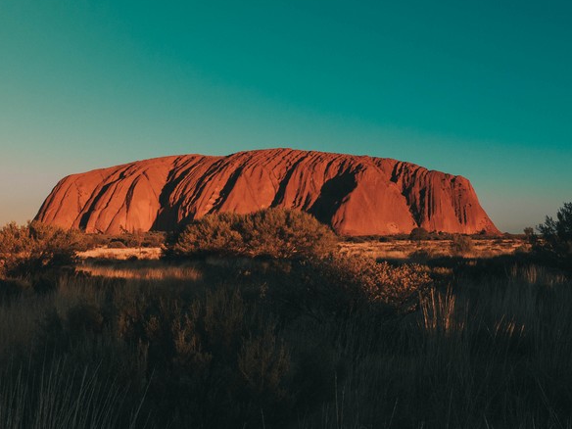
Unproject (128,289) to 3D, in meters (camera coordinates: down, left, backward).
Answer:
(0.84, 1.77, -5.55)

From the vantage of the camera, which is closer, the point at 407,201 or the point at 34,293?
the point at 34,293

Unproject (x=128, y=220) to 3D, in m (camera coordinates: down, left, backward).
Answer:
(0.93, 24.44, -75.56)

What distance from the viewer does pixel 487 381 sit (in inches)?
166

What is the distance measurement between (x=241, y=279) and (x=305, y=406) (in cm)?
791

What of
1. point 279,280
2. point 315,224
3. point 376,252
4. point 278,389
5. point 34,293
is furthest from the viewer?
point 376,252

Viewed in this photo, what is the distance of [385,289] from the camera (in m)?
7.00

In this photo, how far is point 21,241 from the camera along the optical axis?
14479 mm

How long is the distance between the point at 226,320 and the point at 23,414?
148 centimetres

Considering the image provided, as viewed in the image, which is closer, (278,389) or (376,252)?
(278,389)

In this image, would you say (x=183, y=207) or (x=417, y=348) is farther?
(x=183, y=207)

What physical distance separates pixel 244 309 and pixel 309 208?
7011cm

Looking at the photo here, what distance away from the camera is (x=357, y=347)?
6013 mm

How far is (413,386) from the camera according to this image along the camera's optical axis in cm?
418

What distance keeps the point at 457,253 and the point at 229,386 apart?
961 inches

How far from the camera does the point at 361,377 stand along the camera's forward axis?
4.21m

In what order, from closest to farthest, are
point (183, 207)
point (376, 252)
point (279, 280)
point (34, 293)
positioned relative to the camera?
1. point (279, 280)
2. point (34, 293)
3. point (376, 252)
4. point (183, 207)

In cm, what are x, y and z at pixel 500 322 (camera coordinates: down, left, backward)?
(125, -248, -583)

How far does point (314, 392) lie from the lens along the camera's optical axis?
379cm

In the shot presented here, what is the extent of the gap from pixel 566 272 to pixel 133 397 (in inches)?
464

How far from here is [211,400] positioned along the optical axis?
3.26 meters

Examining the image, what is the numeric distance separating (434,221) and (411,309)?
72.5 metres

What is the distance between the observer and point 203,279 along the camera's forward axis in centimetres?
1310
